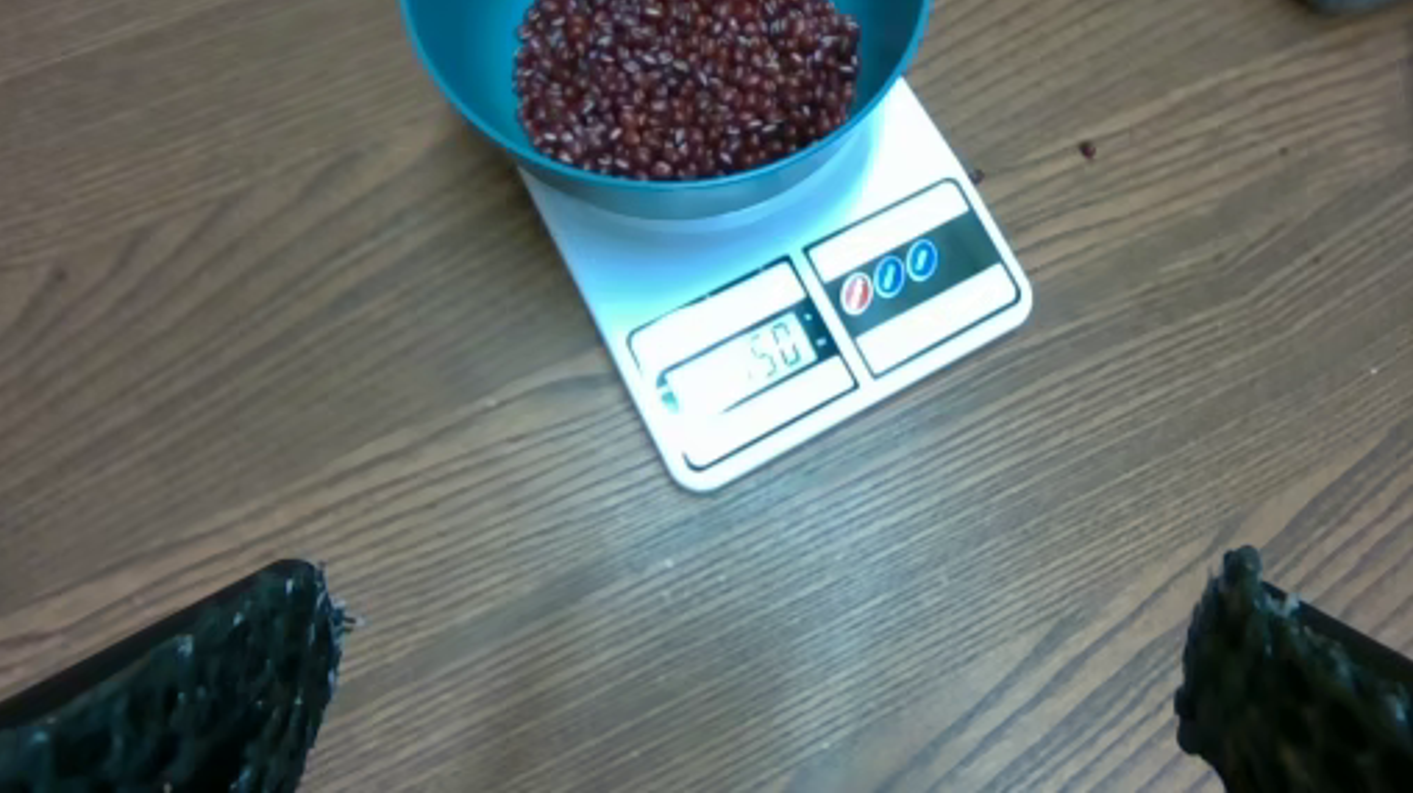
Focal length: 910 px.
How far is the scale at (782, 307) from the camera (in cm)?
34.7
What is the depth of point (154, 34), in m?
0.379
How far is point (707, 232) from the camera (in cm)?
33.6
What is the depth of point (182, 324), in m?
0.337
